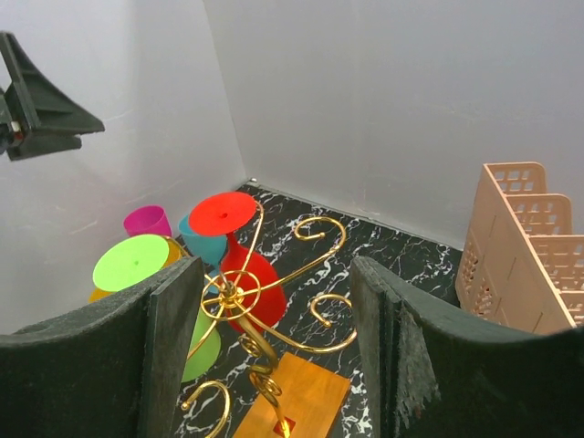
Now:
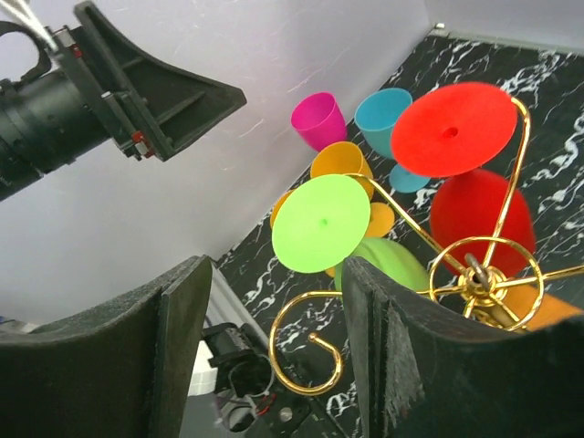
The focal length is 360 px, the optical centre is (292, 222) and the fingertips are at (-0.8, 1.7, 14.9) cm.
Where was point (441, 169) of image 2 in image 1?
[214, 232]
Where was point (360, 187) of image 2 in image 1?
[166, 243]
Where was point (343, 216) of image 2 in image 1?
[150, 258]
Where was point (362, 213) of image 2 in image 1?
[162, 259]
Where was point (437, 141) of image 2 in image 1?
[215, 219]
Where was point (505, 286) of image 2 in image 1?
[242, 295]
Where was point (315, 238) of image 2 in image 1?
[127, 272]
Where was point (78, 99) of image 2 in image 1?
out of view
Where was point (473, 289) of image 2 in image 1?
[224, 297]
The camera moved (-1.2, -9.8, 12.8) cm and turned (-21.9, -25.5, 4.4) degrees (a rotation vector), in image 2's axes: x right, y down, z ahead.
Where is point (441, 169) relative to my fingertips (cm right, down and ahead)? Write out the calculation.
Same point in image 1: (214, 232)
Lens distortion: small
With the camera's turn undone = (214, 232) rotated by (21.9, 25.5, -4.4) degrees = (374, 86)
Parallax in y = 86 - 169 = -83 px
Pixels from centre = 86 - 222 = -136 px
Depth = (focal length * move down - pixels from centre * move ahead) / parallax = (360 * (-9.8) - (-136) * 12.8) / (-83) = (-3528 - (-1740.8)) / (-83) = -1787.2 / (-83) = 21.5 cm
Right of the camera = (x - centre x) * depth / focal length = (441 - 292) * 21.5 / 360 = 8.9 cm
Down from the camera = (y - centre y) * depth / focal length = (169 - 222) * 21.5 / 360 = -3.2 cm
From the fingertips = (right, down, depth) - fingertips = (8.9, -3.2, 21.5) - (-0.8, 1.7, 14.9) = (9.7, -4.9, 6.6) cm
Would the fingertips close on that exact spot? no
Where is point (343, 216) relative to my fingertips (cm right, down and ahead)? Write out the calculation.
Same point in image 1: (150, 258)
Lens distortion: small
With the camera's turn undone = (150, 258) rotated by (21.9, 25.5, -4.4) degrees = (315, 122)
Parallax in y = 122 - 216 = -94 px
Pixels from centre = 122 - 222 = -100 px
Depth = (focal length * move down - pixels from centre * move ahead) / parallax = (360 * (-9.8) - (-100) * 12.8) / (-94) = (-3528 - (-1280)) / (-94) = -2248 / (-94) = 23.9 cm
Right of the camera = (x - centre x) * depth / focal length = (343 - 292) * 23.9 / 360 = 3.4 cm
Down from the camera = (y - centre y) * depth / focal length = (216 - 222) * 23.9 / 360 = -0.4 cm
From the fingertips = (right, down, depth) - fingertips = (3.4, -0.4, 23.9) - (-0.8, 1.7, 14.9) = (4.2, -2.1, 9.0) cm
Would the fingertips close on that exact spot? no
